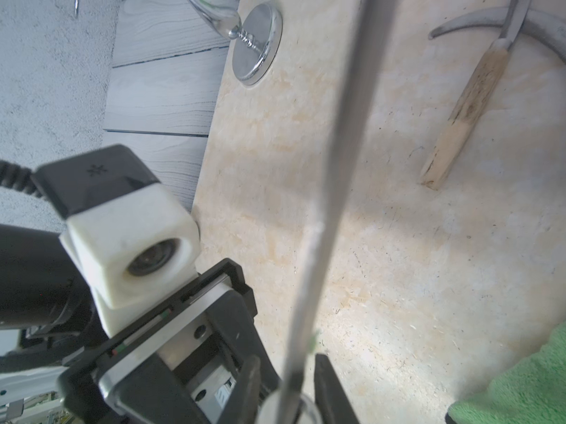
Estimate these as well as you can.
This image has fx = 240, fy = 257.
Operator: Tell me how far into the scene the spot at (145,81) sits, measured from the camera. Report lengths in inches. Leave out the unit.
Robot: 22.5
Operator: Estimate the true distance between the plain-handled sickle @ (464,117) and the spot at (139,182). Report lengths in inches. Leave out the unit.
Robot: 10.7
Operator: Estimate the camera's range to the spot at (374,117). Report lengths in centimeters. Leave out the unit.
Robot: 31.2
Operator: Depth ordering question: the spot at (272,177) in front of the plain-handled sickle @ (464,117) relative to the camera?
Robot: No
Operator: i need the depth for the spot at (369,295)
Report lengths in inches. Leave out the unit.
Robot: 11.2
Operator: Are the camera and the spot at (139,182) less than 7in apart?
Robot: Yes
